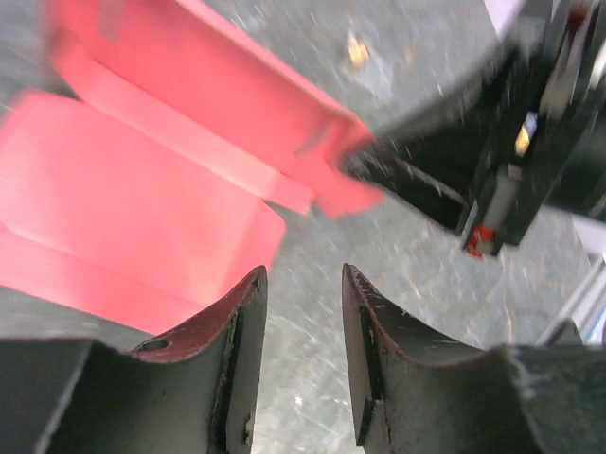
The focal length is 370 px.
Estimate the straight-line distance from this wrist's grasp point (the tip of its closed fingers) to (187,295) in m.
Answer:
0.104

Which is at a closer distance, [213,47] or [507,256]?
[213,47]

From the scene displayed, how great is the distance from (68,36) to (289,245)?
18.0cm

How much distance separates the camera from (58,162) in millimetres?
198

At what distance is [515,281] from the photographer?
443 mm

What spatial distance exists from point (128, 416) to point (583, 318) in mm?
642

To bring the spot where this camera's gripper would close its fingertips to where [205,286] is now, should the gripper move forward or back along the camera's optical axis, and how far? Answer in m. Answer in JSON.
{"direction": "forward", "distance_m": 0.080}

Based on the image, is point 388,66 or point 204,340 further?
point 388,66

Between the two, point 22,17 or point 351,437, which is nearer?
point 22,17

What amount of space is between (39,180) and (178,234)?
2.99 inches

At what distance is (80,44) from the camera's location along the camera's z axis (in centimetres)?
20.0

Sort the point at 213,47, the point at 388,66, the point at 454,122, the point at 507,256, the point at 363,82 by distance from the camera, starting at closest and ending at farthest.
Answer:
the point at 454,122 → the point at 213,47 → the point at 363,82 → the point at 388,66 → the point at 507,256

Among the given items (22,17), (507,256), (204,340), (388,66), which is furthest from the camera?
(507,256)

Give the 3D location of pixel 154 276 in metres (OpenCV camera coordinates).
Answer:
(-0.090, 0.028, 0.215)

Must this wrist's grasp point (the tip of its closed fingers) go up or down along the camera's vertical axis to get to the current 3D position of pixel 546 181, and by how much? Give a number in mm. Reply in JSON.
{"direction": "up", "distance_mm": 36}

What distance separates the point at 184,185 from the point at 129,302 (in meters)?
0.075

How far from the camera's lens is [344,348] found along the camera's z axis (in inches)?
10.99

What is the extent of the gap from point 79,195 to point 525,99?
0.216 m

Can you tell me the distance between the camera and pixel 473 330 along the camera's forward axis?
375 millimetres

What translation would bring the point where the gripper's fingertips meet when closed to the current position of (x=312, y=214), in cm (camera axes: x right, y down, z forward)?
(0.6, -3.0, 14.3)

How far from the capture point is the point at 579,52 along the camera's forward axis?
0.113m

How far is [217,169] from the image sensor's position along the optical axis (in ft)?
0.801

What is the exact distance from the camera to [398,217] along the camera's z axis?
34.9 cm

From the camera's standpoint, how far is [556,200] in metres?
0.147

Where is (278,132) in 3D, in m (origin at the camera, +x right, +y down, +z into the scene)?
(-0.018, -0.058, 0.225)

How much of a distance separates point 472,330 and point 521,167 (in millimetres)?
275

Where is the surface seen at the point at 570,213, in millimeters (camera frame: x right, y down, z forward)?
(106, -6, 149)
